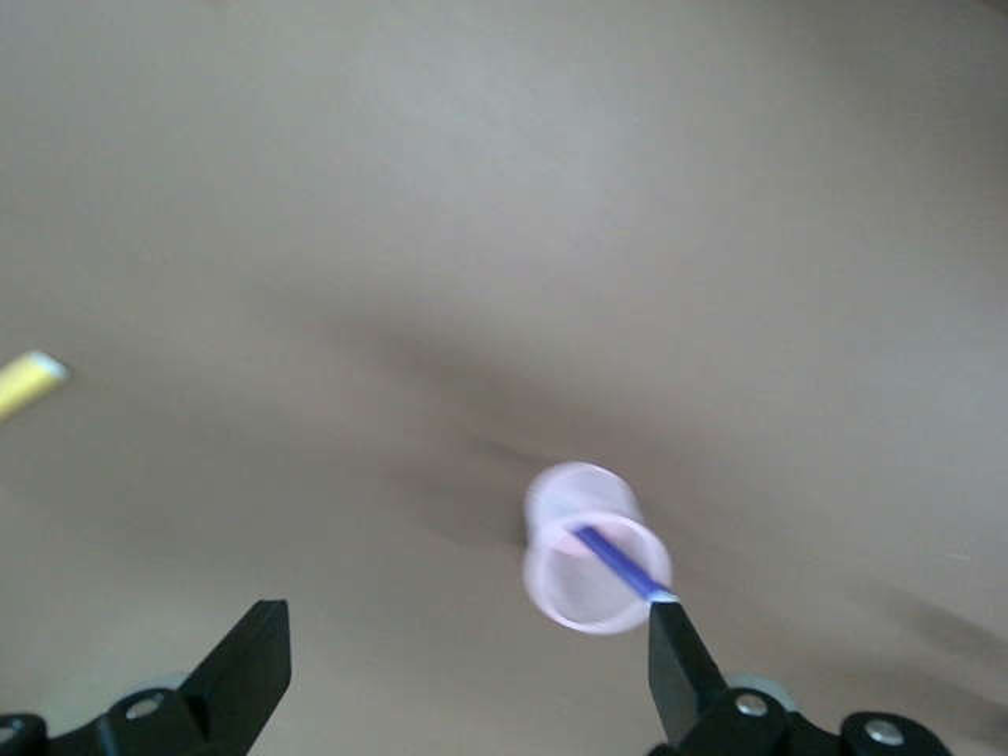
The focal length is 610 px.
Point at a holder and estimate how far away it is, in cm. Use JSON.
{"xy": [591, 552], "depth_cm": 46.6}
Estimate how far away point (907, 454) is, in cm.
49.3
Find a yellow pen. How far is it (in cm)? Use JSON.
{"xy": [29, 383], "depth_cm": 45.8}
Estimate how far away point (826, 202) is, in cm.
44.4
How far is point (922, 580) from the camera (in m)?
0.52
